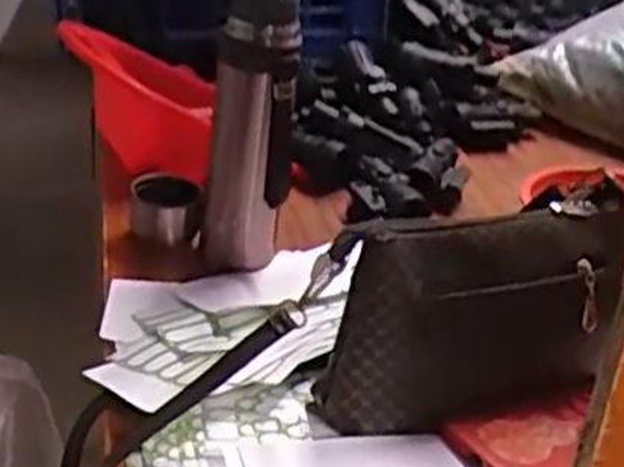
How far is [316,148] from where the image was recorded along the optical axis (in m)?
0.99

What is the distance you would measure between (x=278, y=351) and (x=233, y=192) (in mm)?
172

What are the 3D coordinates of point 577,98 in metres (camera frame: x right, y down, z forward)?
(0.328, -0.165, 1.193)

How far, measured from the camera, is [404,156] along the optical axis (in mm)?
1028

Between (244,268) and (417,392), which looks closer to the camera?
(417,392)

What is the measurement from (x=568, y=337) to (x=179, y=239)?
1.172 ft

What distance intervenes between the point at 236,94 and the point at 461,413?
30.5cm

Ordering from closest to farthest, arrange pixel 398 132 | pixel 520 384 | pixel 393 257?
pixel 393 257
pixel 520 384
pixel 398 132

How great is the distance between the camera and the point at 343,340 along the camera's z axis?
1.999 ft

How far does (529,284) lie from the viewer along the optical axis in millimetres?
640

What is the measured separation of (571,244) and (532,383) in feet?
0.33

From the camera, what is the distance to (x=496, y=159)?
1.17 m

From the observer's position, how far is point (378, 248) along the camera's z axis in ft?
1.92

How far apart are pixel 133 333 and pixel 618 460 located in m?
0.39

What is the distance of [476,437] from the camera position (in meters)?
0.62

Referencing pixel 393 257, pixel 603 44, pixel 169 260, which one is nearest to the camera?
pixel 393 257

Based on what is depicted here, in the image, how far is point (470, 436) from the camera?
0.62 meters

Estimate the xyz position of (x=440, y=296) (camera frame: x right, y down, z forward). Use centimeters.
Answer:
(8.1, 4.0, 60.4)

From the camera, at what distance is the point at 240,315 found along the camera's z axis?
0.73 m

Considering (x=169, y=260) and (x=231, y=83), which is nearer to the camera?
(x=231, y=83)

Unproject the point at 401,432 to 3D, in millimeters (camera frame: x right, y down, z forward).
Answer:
(59, 132, 624)

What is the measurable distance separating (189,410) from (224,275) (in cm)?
21.6

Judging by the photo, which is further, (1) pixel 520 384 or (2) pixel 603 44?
(2) pixel 603 44
